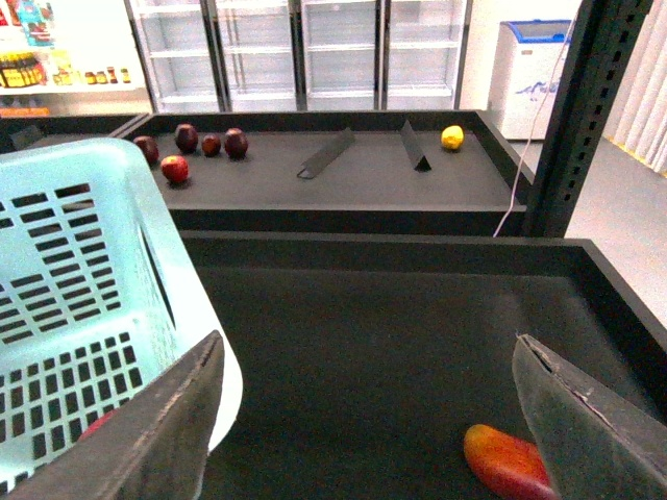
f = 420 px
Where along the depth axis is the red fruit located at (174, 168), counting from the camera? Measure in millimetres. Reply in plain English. The camera depth at the red fruit located at (174, 168) is 1102 millimetres.
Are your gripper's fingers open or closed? Open, holding nothing
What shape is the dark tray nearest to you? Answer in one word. Rectangular
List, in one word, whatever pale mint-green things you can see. Basket
